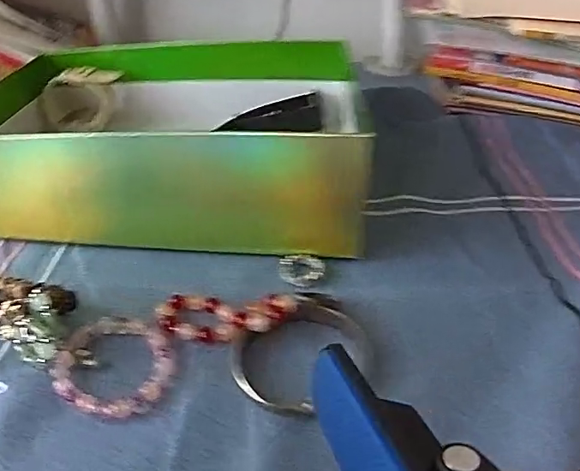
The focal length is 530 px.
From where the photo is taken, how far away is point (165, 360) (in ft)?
0.737

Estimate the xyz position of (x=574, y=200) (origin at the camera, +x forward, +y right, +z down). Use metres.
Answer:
(0.345, 0.211, -0.022)

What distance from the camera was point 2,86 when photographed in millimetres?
359

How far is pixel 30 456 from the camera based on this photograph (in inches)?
6.93

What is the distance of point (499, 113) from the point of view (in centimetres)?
45.7

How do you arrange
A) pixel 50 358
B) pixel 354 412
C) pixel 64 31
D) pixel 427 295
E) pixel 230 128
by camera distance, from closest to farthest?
pixel 354 412 → pixel 50 358 → pixel 427 295 → pixel 230 128 → pixel 64 31

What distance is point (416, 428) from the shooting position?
0.294ft

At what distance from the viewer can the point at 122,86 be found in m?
0.434

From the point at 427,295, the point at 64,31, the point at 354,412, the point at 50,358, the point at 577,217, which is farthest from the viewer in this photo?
the point at 64,31

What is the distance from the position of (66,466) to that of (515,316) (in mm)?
219

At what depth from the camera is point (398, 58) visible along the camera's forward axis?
586mm

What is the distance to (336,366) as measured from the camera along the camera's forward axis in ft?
0.359

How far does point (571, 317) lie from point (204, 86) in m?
0.337

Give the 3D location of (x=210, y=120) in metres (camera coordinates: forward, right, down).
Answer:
(0.426, -0.064, -0.095)

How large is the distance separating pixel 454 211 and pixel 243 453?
213 millimetres

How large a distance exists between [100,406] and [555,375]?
20.2 centimetres

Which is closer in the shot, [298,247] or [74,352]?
[74,352]

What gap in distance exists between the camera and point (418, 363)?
0.753ft

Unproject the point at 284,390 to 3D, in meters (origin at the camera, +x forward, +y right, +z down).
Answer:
(0.216, 0.000, 0.064)

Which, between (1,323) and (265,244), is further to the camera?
(265,244)

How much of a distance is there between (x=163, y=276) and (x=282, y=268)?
6.4 cm

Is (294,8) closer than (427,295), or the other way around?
(427,295)

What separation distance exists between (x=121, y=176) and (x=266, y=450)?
0.522 feet
